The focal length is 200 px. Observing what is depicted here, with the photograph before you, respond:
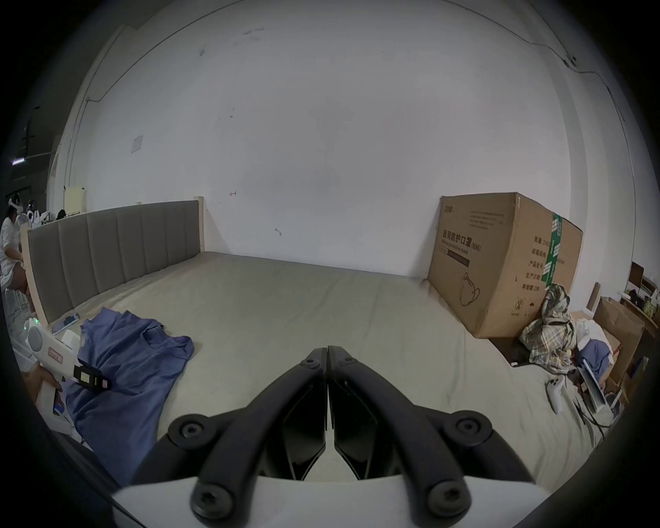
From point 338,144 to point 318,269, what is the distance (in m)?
0.709

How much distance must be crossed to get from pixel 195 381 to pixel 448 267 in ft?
3.431

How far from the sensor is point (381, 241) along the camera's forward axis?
108.5 centimetres

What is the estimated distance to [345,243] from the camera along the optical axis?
43.83 inches

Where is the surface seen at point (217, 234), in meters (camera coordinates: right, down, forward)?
(-0.784, -0.207, 1.204)

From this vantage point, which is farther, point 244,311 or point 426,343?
point 244,311

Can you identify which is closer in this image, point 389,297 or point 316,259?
point 389,297

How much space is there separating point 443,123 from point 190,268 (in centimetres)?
164.6

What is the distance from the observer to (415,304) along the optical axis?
754mm

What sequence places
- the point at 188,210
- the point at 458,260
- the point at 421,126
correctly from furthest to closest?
the point at 188,210 → the point at 421,126 → the point at 458,260

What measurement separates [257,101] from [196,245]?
1.043 metres

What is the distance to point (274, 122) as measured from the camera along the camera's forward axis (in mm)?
949

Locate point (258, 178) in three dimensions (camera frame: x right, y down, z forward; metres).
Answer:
(-0.435, -0.525, 1.063)

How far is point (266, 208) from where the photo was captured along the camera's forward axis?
1111mm

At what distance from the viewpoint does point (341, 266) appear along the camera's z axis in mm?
1157

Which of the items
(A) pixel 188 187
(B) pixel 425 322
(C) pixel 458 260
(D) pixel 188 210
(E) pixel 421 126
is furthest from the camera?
(A) pixel 188 187

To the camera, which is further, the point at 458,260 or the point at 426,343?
the point at 458,260

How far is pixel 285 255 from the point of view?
1180 millimetres

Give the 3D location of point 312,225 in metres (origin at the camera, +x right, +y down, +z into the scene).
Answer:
(-0.100, -0.227, 1.107)

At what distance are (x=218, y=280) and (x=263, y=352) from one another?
0.507m

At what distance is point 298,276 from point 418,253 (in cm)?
70.3

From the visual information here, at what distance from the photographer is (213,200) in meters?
1.137

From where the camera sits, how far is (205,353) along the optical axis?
0.380 metres
